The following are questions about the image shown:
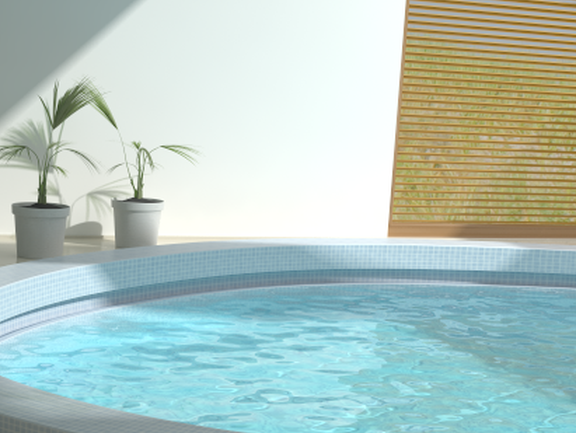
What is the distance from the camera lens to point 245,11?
406 inches

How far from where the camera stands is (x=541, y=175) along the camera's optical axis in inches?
715

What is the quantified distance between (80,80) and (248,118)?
145 centimetres

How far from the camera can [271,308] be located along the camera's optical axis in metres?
8.90

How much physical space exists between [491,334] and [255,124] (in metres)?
3.03

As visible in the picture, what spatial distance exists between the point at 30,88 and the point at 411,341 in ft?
12.2

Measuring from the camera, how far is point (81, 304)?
8.39 m

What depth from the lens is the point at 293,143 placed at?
10638 millimetres

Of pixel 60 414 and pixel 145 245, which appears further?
pixel 145 245

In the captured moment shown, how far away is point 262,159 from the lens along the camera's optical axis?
34.6ft

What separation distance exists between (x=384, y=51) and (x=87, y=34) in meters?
2.61

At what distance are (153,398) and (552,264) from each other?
5243 mm

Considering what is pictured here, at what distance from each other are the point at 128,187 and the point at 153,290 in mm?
1396

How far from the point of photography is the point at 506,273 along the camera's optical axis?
10.6 metres

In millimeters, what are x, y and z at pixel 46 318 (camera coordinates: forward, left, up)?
(8041, 1566, -666)

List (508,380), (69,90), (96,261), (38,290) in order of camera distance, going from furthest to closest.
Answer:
(69,90) → (96,261) → (38,290) → (508,380)

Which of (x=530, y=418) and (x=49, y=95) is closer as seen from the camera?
(x=530, y=418)

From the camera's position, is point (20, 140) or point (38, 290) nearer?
point (38, 290)

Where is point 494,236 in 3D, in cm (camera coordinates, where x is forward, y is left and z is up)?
(1173, -194, -19)

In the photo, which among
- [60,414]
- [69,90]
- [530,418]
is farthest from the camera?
[69,90]

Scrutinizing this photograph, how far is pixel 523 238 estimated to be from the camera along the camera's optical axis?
38.2 feet

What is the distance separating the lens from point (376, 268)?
10223 mm

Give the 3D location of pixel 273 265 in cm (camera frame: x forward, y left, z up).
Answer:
(974, 11, -39)
